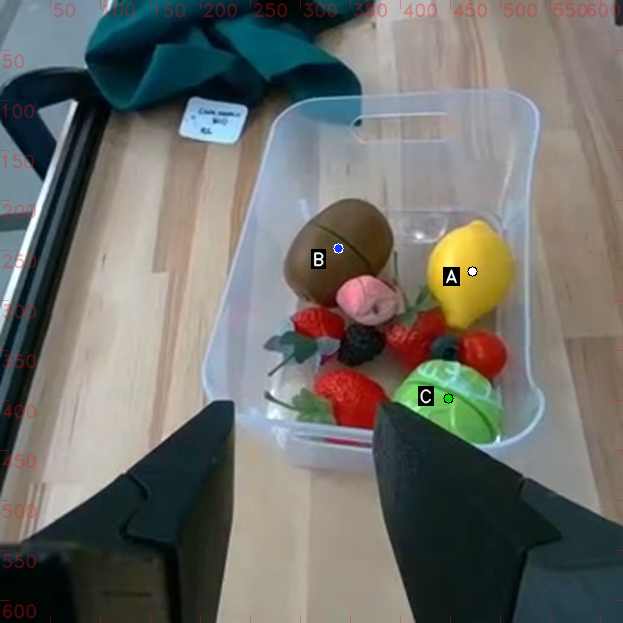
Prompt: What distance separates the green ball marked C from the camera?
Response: 0.246 metres

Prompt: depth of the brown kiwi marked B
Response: 0.314 metres

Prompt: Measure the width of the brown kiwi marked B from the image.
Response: 0.040 metres

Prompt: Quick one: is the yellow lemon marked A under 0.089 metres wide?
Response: yes

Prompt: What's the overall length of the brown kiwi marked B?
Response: 0.065 metres

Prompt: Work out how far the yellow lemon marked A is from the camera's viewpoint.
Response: 0.290 metres

